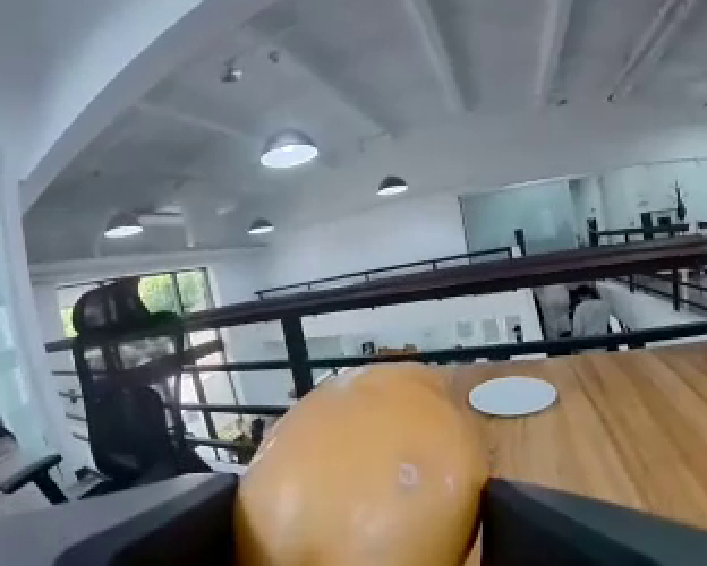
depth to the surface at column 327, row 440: 0.082 metres
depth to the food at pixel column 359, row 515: 0.068 metres
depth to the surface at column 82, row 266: 4.476 metres
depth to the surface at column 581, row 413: 0.448 metres
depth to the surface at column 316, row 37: 3.384 metres
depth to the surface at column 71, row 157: 1.807 metres
